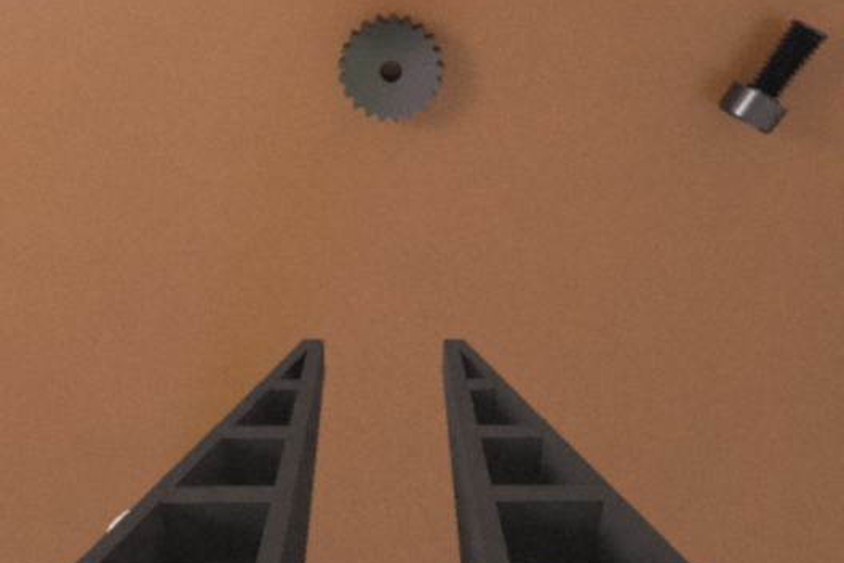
**How far does the arm still need to advance before the fingertips are even with the gear seen at [381, 50]?**
7.3 inches more.

**How far does the arm still need to advance before the fingertips are even with the bolt seen at [772, 79]?**
7.0 inches more.

**How far does the arm still need to advance before the fingertips are even with pixel [656, 104]?**
7.7 inches more.

**How far does the arm still need to advance before the fingertips are even with pixel [178, 226]?**
7.9 inches more.

**How far does the arm still need to advance before the fingertips are even with pixel [350, 194]?**
7.8 inches more.

**Is the bolt seen at [772, 79] to your left, gripper-wise?**
no

